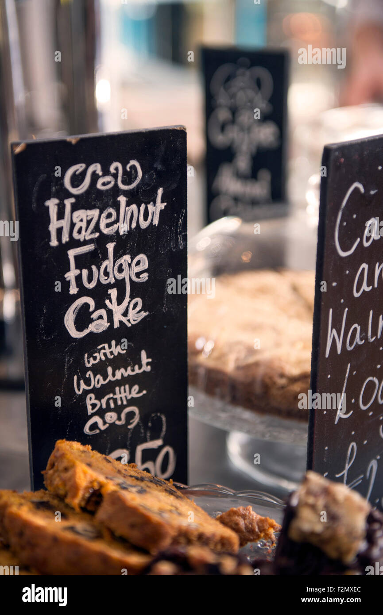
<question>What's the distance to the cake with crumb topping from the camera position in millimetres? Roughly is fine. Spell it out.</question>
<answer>Eight hundred fifty-eight millimetres</answer>
